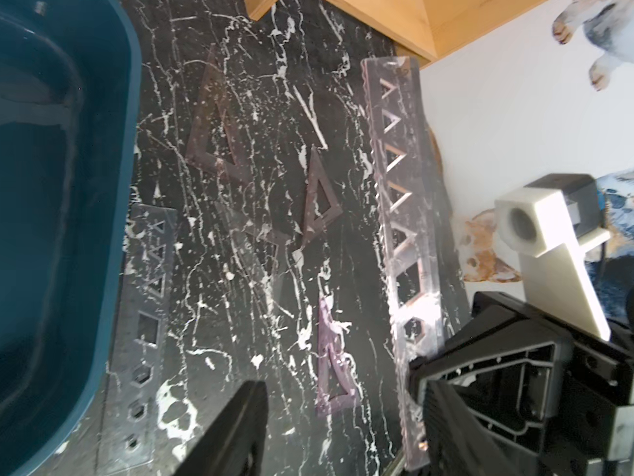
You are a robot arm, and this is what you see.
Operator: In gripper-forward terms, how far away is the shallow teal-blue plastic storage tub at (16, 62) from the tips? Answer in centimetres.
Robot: 15.4
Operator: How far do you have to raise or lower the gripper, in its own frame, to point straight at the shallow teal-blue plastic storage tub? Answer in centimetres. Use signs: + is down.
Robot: -7.5
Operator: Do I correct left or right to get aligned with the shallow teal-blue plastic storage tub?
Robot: left
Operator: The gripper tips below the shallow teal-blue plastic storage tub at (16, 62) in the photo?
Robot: yes
